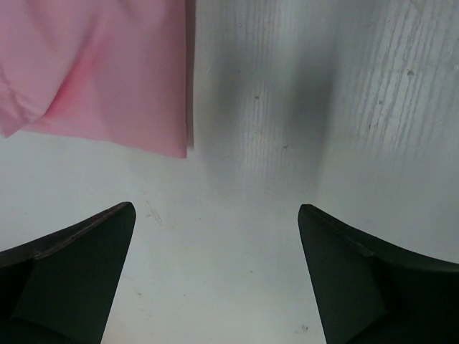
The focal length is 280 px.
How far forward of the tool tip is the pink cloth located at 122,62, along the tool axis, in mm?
96 millimeters

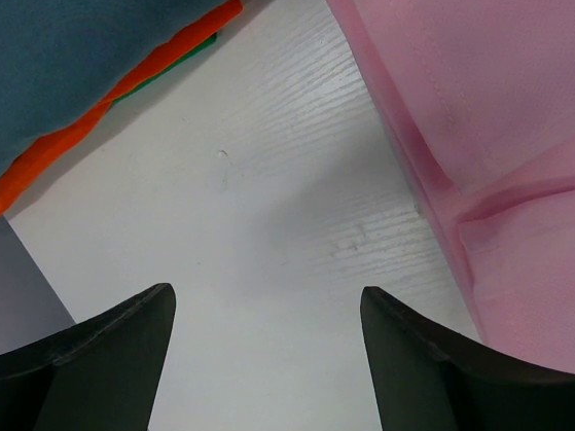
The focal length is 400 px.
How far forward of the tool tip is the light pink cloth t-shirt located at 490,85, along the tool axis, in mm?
67 millimeters

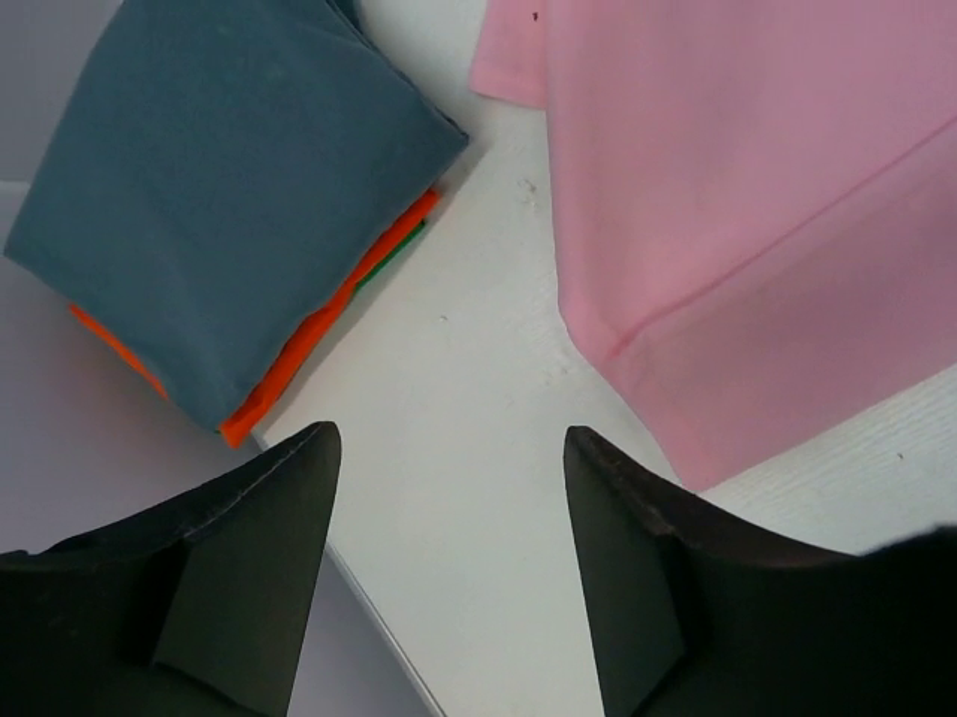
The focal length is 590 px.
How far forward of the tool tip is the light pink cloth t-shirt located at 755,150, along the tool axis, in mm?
173 millimeters

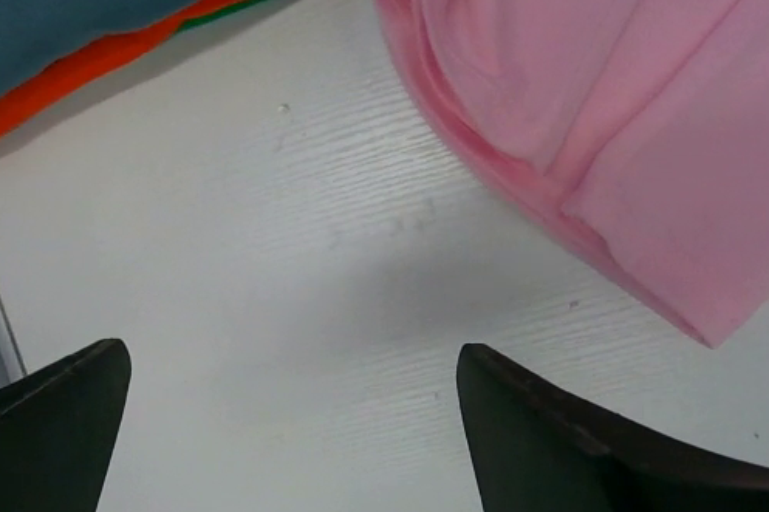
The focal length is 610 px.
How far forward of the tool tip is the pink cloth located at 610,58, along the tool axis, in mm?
148 millimeters

